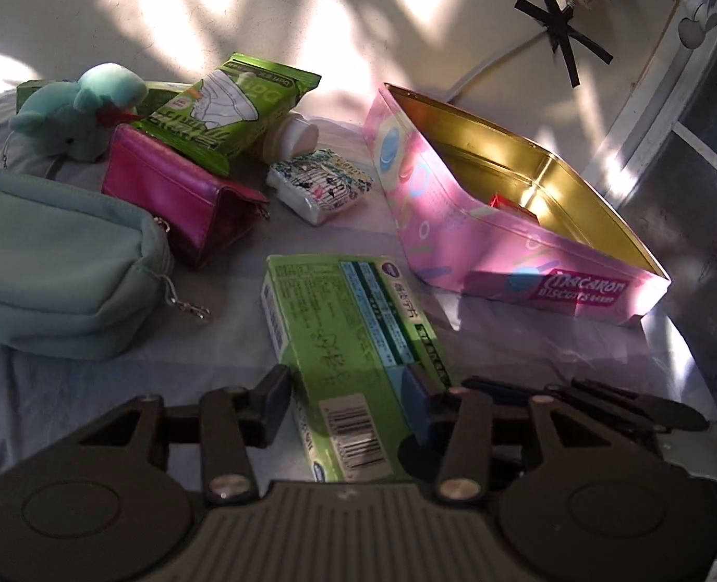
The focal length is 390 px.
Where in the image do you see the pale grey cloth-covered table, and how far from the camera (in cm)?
(68, 397), 12.9 cm

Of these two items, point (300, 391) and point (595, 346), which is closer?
point (300, 391)

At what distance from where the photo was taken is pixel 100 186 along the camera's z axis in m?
0.22

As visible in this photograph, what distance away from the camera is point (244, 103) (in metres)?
0.25

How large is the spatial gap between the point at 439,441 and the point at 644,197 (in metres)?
0.74

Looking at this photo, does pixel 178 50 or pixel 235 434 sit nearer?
pixel 235 434

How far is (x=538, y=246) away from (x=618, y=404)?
12.8cm

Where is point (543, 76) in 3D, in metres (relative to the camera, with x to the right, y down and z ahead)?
(0.288, -0.327, 0.482)

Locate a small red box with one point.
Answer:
[511,206]

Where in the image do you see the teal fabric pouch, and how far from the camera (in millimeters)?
(41,272), 129 millimeters

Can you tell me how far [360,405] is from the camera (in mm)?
144

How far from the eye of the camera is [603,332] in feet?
1.06

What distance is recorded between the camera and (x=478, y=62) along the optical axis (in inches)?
17.71

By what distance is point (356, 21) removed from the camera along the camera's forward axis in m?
0.38

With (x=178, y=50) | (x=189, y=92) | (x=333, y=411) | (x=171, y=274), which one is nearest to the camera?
(x=333, y=411)

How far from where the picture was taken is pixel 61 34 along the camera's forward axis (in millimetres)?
266

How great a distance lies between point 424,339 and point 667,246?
0.66m

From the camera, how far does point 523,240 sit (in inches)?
9.71

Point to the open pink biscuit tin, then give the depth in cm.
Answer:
(511, 261), 26.0 cm

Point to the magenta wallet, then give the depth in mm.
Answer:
[182, 199], 192 mm

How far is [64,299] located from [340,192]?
202mm

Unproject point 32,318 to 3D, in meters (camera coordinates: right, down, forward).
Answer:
(-0.131, 0.012, 0.116)

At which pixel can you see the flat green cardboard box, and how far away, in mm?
(354, 355), 158 mm
